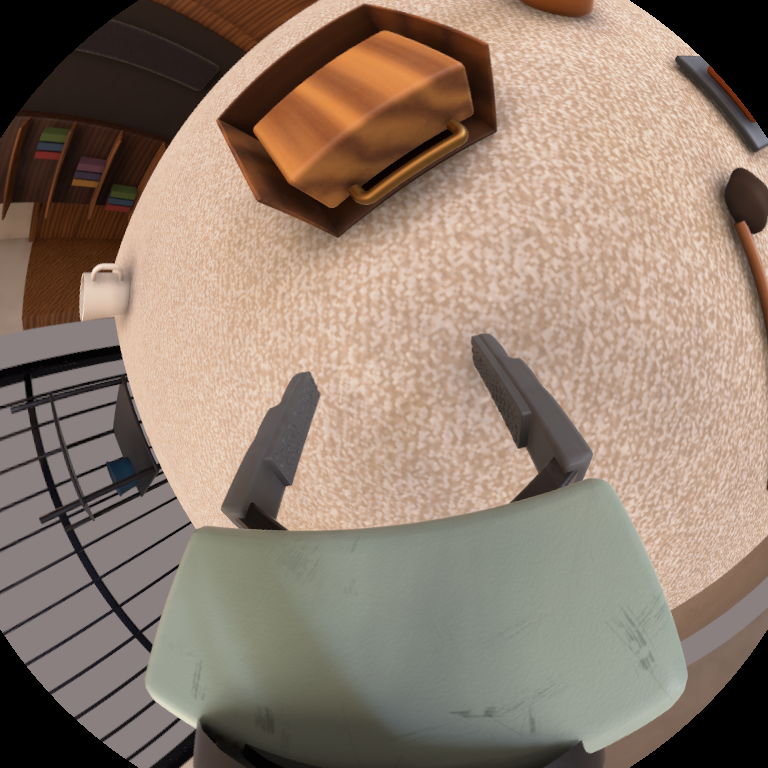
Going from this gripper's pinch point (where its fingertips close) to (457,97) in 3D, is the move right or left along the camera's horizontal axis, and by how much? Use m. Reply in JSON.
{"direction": "right", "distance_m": 0.034}

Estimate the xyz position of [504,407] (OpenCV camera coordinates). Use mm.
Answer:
(43, 8, 92)

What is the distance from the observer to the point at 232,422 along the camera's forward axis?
256mm

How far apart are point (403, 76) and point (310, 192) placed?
3.19 inches

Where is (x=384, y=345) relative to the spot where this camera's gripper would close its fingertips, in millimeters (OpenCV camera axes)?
(-4, -17, 44)

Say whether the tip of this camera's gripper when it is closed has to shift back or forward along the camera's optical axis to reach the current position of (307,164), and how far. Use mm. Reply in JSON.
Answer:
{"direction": "back", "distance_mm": 36}

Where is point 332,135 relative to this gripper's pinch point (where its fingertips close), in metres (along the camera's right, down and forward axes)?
(-0.028, -0.109, -0.044)

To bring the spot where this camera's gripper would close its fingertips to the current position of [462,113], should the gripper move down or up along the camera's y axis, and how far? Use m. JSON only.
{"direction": "up", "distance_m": 0.143}

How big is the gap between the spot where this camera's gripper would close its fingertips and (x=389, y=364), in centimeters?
4.6

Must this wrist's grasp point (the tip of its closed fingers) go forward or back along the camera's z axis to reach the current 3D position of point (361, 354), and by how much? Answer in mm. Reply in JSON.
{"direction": "forward", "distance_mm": 52}

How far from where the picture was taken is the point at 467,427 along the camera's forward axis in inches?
6.65

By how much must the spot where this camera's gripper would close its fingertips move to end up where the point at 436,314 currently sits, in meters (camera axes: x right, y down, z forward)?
(0.028, -0.034, 0.028)

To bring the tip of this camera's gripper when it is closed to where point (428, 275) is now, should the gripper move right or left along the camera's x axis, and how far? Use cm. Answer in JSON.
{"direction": "right", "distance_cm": 2.4}

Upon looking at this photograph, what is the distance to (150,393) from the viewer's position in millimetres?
344

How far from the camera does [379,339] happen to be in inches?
7.06

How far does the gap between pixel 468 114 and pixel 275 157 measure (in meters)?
0.111

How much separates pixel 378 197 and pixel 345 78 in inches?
3.11

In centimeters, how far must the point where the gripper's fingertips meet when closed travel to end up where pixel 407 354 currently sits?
4.2

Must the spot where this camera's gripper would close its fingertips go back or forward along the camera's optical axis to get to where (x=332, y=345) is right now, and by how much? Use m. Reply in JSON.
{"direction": "forward", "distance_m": 0.059}

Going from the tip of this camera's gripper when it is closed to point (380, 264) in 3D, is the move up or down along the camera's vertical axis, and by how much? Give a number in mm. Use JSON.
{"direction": "up", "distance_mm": 70}
